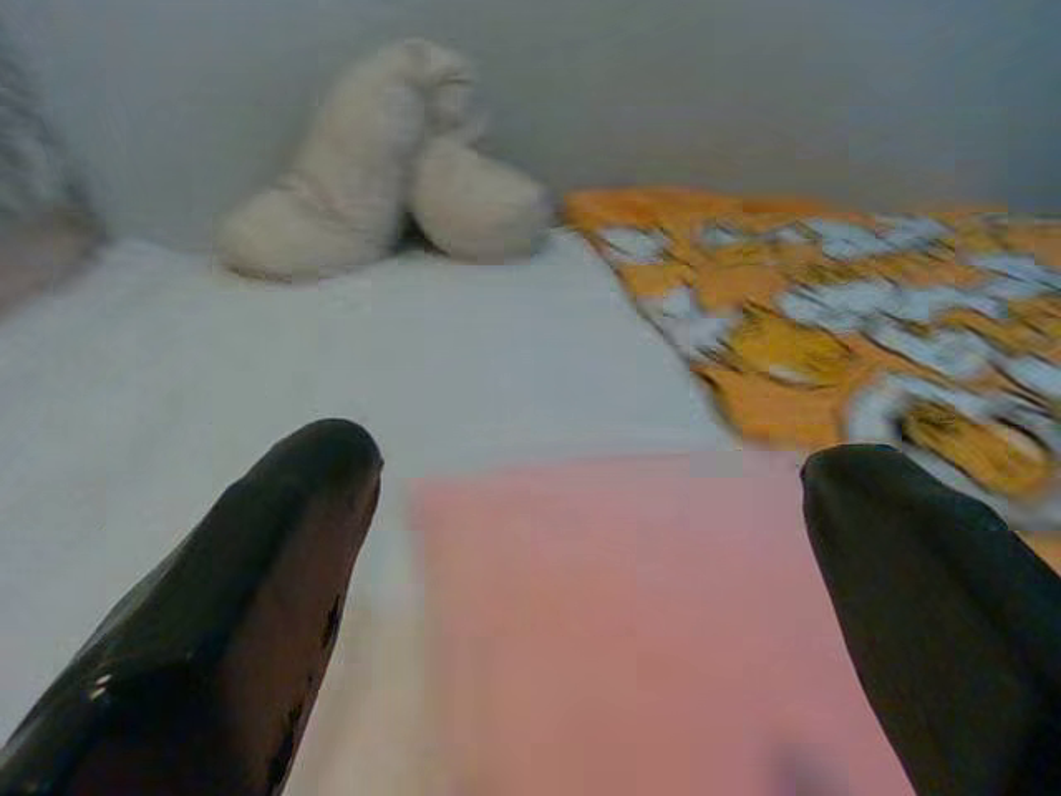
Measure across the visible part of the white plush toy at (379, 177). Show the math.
True size ≈ 25.0 cm
Edge pixels: (367, 59), (387, 254)
Size in the image = √((387 − 367)² + (254 − 59)²) = 196 px
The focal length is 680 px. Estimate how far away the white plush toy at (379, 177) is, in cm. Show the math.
Depth = focal length × true size / size in the image = 680 × 25.0 / 196 = 86.7 cm
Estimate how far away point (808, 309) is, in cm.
72.1
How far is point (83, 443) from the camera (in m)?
0.535
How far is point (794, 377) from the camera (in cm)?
58.5
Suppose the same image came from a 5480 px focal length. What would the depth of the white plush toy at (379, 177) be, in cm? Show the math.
Depth = focal length × true size / size in the image = 5480 × 25.0 / 196 = 699.0 cm
